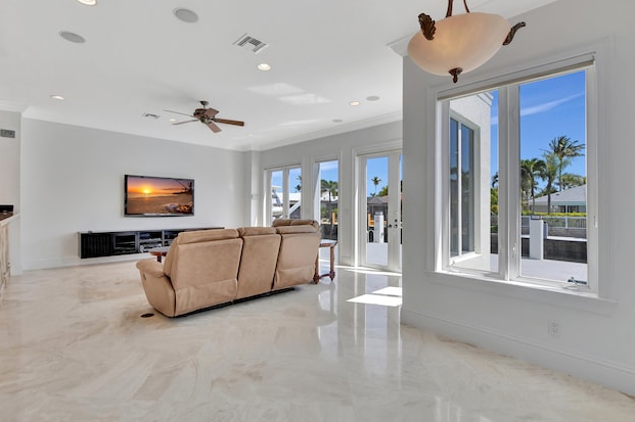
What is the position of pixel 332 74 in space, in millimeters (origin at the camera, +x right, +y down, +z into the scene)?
(190, -1709, 3936)

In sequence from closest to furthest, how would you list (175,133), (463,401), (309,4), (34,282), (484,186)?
(463,401)
(309,4)
(484,186)
(34,282)
(175,133)

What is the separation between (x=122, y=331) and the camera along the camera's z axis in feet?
10.1

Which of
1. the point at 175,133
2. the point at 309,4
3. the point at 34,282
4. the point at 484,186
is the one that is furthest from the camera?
the point at 175,133

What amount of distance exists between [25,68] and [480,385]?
5.73 meters

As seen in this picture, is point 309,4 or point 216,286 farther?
point 216,286

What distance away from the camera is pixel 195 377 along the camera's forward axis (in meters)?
2.29

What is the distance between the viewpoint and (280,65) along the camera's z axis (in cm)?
369

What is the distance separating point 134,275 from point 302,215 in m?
3.61

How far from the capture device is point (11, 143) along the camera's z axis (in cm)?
538

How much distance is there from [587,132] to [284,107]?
4016mm

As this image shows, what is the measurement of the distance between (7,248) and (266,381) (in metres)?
5.40

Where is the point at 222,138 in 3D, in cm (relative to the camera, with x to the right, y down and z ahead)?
(-226, -173, 752)

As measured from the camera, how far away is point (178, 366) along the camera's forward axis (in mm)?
2439

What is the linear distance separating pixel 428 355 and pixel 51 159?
7.24 m

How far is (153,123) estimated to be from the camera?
621 centimetres

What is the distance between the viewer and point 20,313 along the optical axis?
11.7 ft

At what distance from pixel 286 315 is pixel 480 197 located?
95.3 inches

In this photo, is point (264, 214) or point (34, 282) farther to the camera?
point (264, 214)

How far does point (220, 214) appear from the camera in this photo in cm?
848

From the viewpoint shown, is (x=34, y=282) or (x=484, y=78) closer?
(x=484, y=78)

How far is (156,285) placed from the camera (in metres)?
3.43

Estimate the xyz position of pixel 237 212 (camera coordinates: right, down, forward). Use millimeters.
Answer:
(-2217, 26, 8800)
